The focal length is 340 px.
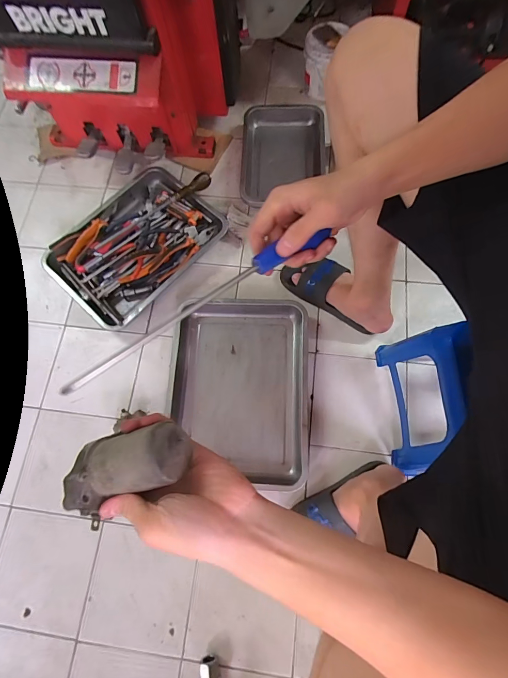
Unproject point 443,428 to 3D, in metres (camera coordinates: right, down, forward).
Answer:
(0.397, 0.188, 0.707)

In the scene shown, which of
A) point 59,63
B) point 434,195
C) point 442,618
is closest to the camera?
point 442,618

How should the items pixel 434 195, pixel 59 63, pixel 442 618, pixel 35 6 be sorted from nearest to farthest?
pixel 442 618 < pixel 434 195 < pixel 35 6 < pixel 59 63

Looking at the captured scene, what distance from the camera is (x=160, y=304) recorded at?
0.787m

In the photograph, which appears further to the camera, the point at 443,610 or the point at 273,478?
the point at 273,478

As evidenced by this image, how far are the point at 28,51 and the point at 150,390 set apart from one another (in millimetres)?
723

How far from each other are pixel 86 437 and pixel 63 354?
202 mm

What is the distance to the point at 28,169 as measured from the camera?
913 mm

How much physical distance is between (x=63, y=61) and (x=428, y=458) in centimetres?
103.1

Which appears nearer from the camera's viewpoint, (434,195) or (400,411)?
(434,195)

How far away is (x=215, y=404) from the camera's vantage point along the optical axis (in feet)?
2.410

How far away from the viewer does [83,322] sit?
80.5 cm

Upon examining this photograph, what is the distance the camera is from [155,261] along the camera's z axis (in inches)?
31.54

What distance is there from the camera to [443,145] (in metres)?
0.317

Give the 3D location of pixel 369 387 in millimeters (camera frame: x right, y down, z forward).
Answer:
(255, 108, 747)

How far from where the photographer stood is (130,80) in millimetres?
679

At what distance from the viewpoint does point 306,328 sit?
0.770 metres

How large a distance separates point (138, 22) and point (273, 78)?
1.719 feet

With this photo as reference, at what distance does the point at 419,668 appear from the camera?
0.210 metres

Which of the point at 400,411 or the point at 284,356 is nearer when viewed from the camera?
the point at 400,411

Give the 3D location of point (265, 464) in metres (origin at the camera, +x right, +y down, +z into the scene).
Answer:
(0.023, 0.258, 0.693)

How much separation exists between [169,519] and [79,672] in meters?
0.655

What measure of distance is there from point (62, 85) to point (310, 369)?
79.5 centimetres
